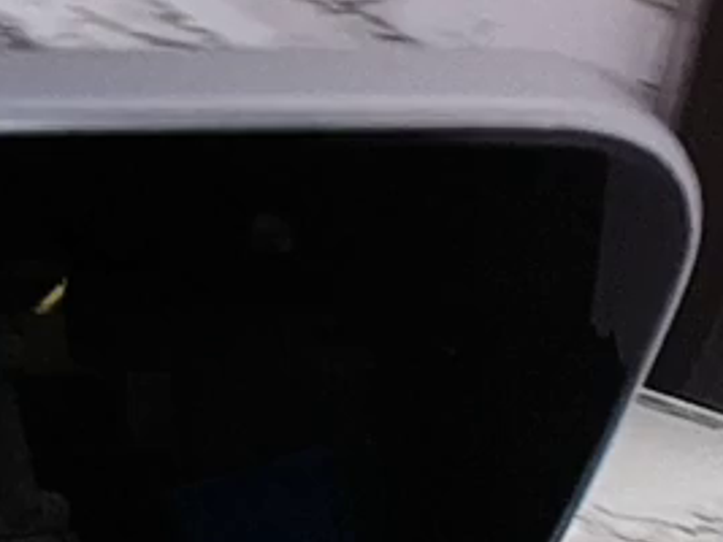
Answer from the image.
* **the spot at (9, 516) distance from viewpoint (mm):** 66
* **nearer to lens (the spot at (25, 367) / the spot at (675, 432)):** spot at (25, 367)
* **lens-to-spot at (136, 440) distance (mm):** 63
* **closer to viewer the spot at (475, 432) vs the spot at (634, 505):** spot at (475, 432)
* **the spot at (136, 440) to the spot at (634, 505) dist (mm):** 144
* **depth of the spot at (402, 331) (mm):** 60
